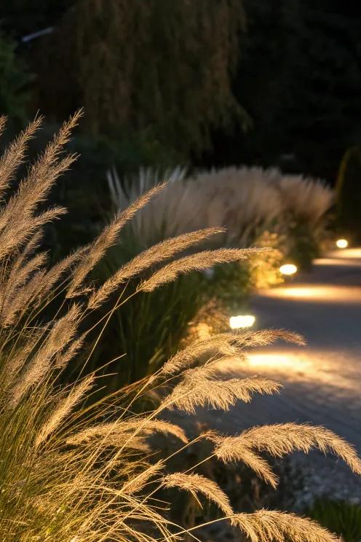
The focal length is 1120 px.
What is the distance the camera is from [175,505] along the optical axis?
15.0 feet

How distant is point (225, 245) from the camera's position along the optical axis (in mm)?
11948

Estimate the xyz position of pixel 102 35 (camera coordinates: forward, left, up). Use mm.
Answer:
(23828, 1653, 5011)

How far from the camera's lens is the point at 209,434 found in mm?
2889

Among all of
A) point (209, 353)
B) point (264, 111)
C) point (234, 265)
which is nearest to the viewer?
point (209, 353)

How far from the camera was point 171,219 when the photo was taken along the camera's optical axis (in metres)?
6.98

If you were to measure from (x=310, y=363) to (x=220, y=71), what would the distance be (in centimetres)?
1616

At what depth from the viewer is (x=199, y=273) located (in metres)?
6.75

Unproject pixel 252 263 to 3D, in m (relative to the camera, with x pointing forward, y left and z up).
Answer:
(15.28, -0.99, 0.10)

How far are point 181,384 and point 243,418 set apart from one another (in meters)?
4.22

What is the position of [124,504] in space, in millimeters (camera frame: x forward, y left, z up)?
(3144, 157, -660)

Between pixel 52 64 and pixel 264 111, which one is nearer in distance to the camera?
pixel 52 64

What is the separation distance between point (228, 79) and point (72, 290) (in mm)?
22810

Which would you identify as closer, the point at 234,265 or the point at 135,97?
the point at 234,265

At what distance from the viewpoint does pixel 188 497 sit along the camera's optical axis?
465 cm

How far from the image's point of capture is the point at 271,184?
1968cm

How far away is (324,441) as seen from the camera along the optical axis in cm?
277

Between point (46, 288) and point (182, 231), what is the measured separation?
13.2 feet

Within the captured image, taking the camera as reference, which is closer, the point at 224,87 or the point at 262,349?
the point at 262,349

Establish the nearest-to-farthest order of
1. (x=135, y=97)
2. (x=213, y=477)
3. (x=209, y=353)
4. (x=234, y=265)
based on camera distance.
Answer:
(x=213, y=477)
(x=209, y=353)
(x=234, y=265)
(x=135, y=97)

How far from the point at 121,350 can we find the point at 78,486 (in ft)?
7.94

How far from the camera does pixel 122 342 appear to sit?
512 cm

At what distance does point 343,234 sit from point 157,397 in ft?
74.5
